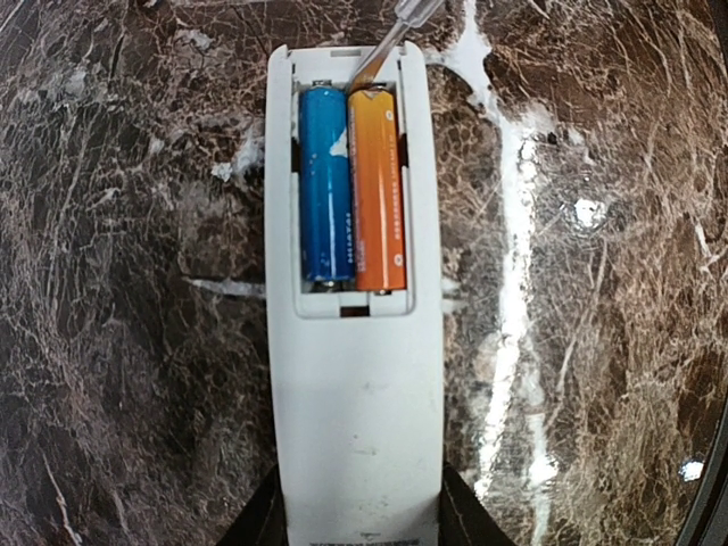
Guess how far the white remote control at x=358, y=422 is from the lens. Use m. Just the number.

0.074

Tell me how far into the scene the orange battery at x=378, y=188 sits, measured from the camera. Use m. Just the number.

0.076

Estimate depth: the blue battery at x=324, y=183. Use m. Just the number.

0.076

